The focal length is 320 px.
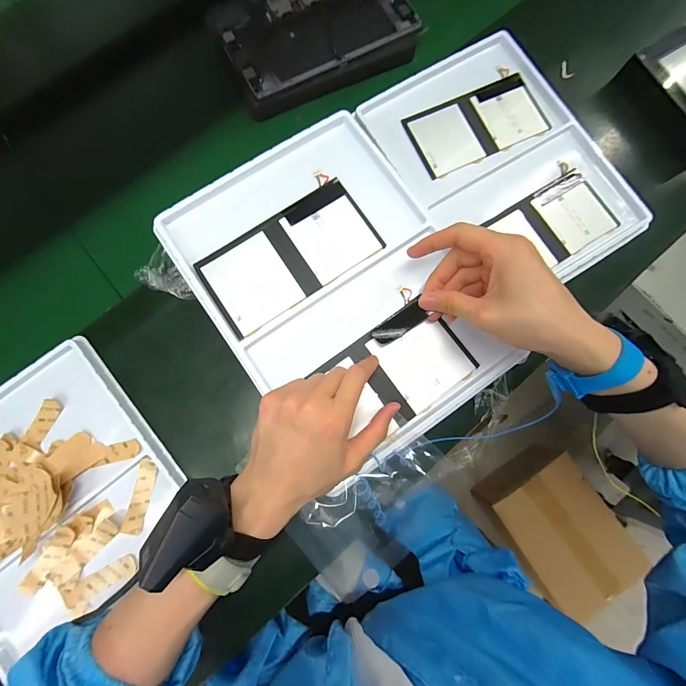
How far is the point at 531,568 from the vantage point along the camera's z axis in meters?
0.867

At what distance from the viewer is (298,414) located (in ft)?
0.825

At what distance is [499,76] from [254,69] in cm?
32.8

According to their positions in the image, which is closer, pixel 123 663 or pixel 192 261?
pixel 123 663

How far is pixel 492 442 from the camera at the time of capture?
3.597ft

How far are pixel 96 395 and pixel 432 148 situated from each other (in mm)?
503

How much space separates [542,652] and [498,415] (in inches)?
8.12

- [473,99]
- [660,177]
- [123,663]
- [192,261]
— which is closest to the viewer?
[123,663]

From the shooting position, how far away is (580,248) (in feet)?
1.299

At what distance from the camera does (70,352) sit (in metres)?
0.368

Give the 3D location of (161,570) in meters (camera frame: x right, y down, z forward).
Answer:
(-0.117, 0.147, 0.209)

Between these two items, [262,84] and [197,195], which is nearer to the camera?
[197,195]

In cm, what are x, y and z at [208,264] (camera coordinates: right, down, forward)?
(-13.6, -8.0, 32.7)

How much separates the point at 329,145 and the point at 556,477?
0.999 metres

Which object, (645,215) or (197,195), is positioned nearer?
(197,195)

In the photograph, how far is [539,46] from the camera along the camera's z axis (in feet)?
1.491

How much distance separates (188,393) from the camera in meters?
0.389

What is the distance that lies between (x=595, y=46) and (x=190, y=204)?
571 millimetres

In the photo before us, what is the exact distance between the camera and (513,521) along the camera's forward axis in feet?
2.895

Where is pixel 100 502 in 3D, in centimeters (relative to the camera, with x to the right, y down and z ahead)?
(-26.5, 17.4, 35.3)

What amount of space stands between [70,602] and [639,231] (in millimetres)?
776

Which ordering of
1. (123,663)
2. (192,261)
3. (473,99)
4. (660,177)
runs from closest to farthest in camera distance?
(123,663) → (192,261) → (473,99) → (660,177)

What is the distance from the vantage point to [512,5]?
430 millimetres
